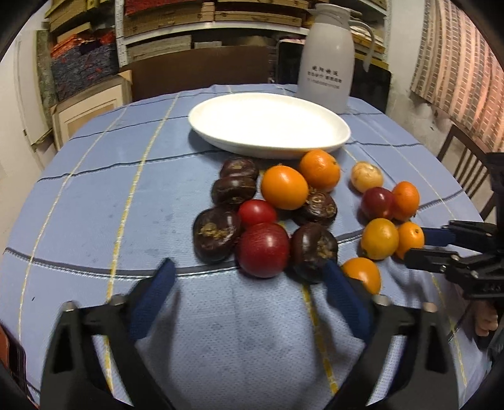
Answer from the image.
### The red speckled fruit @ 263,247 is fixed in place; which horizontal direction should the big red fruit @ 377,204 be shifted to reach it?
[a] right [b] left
[b]

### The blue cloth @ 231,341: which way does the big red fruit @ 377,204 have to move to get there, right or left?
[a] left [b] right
[a]

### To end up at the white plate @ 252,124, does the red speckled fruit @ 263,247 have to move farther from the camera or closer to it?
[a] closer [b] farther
[b]

